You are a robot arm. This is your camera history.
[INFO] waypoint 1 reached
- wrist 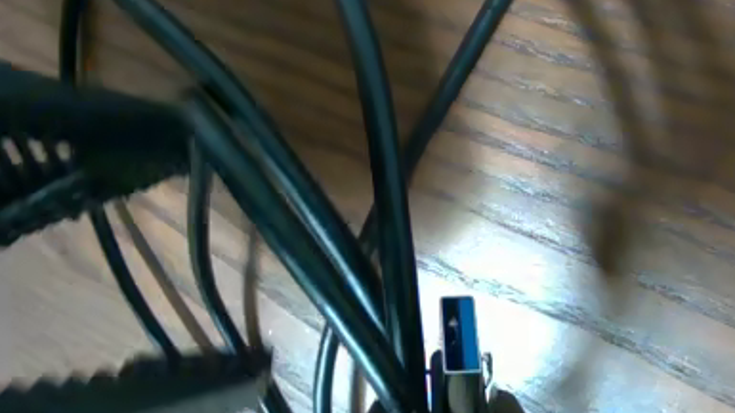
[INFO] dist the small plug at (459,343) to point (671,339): 0.058 metres
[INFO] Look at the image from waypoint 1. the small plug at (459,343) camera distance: 0.088 metres
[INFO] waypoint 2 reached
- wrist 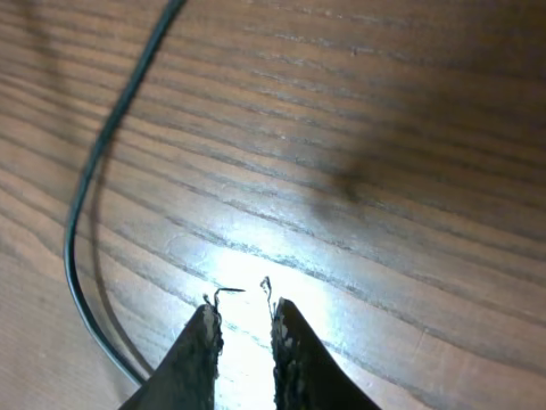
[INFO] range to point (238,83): 0.128 metres
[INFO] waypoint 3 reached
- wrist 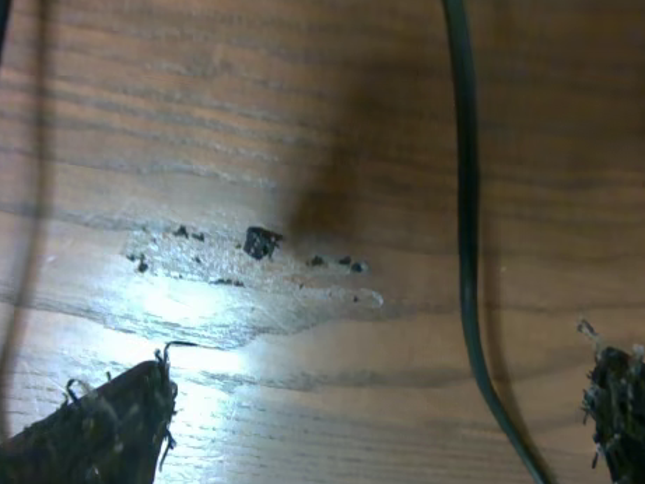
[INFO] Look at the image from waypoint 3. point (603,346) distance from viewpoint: 0.145 metres
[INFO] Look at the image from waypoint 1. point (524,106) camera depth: 0.126 metres
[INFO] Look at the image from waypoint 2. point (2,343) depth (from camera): 0.203 metres
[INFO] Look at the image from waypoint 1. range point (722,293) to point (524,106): 0.054 metres
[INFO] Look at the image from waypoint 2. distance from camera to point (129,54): 0.137 metres
